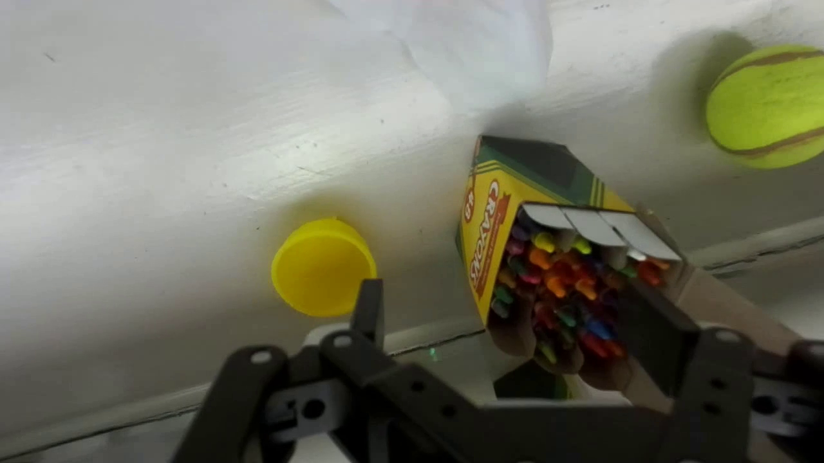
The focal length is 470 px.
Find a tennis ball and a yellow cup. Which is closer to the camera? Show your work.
Tennis ball: pixel (766, 106), depth ≈ 23.1 cm
Yellow cup: pixel (324, 225), depth ≈ 27.5 cm
Compare the depths: 23.1 < 27.5
Answer: tennis ball
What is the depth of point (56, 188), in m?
0.268
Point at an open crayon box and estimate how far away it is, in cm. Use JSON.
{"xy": [492, 231], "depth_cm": 23.4}
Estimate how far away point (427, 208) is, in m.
0.300
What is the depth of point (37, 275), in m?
0.296
